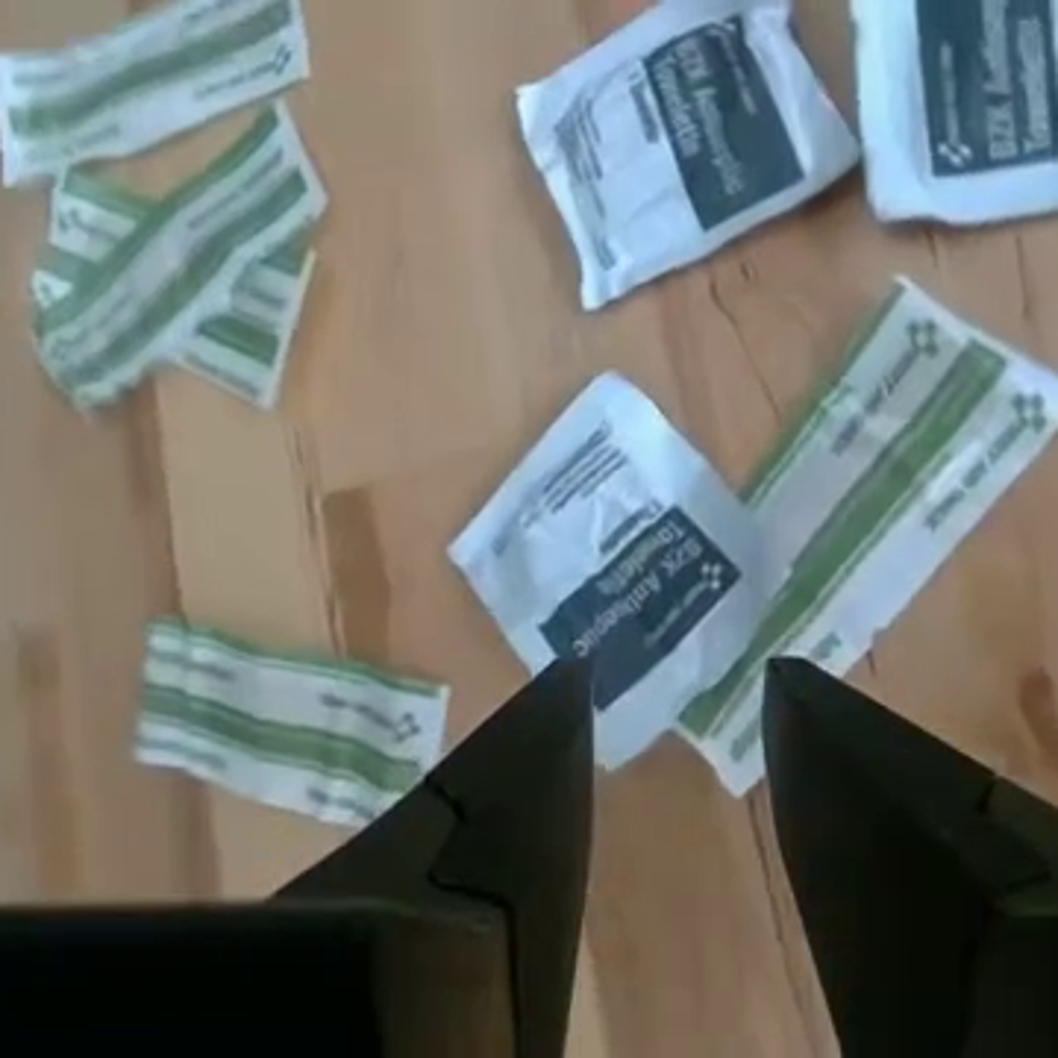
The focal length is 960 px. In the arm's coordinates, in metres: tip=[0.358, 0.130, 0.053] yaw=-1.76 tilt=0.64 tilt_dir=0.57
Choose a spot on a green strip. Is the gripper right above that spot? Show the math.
Green strip: pixel (877, 515)
Where the gripper would land: (816, 668)
Offset right in the picture ~ 0.011 m
Offset up in the picture ~ 0.024 m
Picture right, in the arm's axes = (cos(yaw), sin(yaw)) = (cos(-1.76), sin(-1.76)) = (-0.188, -0.982)
Picture up, in the arm's axes = (-sin(yaw), cos(yaw)) = (0.982, -0.188)
Move = offset right * picture right + offset up * picture up = 0.011 * (-0.188, -0.982) + 0.024 * (0.982, -0.188) = (0.021, -0.015) m
Target = tip + move = (0.358, 0.130) + (0.021, -0.015) = (0.379, 0.115) m
Distance to move = sqrt(0.021**2 + (-0.015)**2) = 0.026 m
Lined up (within 0.02 m)? 0.026 >= 0.02, so no
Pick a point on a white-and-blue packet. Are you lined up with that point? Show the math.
White-and-blue packet: pixel (612, 574)
Where the gripper would land: (816, 668)
Offset right in the picture ~ -0.036 m
Offset up in the picture ~ 0.016 m
Picture right, in the arm's axes = (cos(yaw), sin(yaw)) = (cos(-1.76), sin(-1.76)) = (-0.188, -0.982)
Picture up, in the arm's axes = (-sin(yaw), cos(yaw)) = (0.982, -0.188)
Move = offset right * picture right + offset up * picture up = -0.036 * (-0.188, -0.982) + 0.016 * (0.982, -0.188) = (0.022, 0.032) m
Target = tip + move = (0.358, 0.130) + (0.022, 0.032) = (0.380, 0.162) m
Distance to move = sqrt(0.022**2 + 0.032**2) = 0.039 m
Lined up (within 0.02 m)? 0.039 >= 0.02, so no
